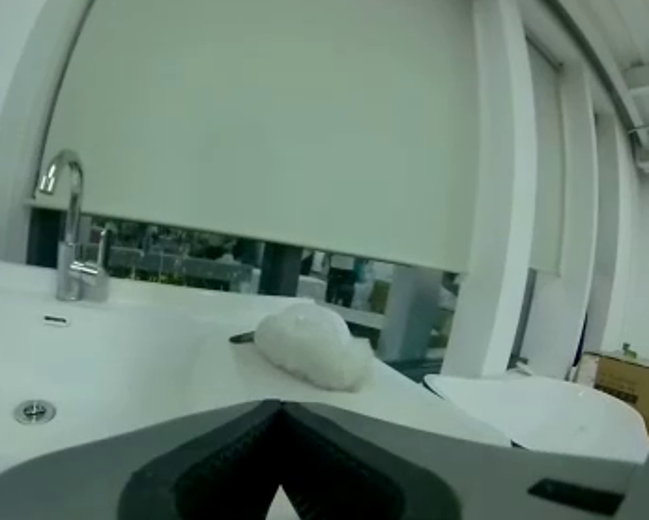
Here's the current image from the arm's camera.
**Question:** Please determine how far apart the surface at (x=318, y=137) and the chrome faucet seen at (x=68, y=231) are. I need it in cm.
**Answer:** Approximately 70 centimetres.

**Question:** Which is the more distant of the chrome faucet seen at (x=68, y=231) and the surface at (x=318, y=137)?
**Answer:** The surface at (x=318, y=137) is farther.

**Question:** For the surface at (x=361, y=27) and the surface at (x=42, y=122), whose distance to the camera is larger?
**Answer:** the surface at (x=361, y=27)

